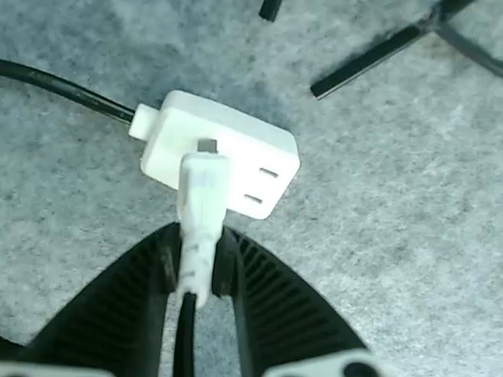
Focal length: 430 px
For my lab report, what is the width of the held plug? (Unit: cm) Somewhere near 1.1 centimeters.
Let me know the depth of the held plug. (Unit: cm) Approximately 11.4 centimeters.
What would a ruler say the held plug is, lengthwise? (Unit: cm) Estimated 3.6 centimeters.
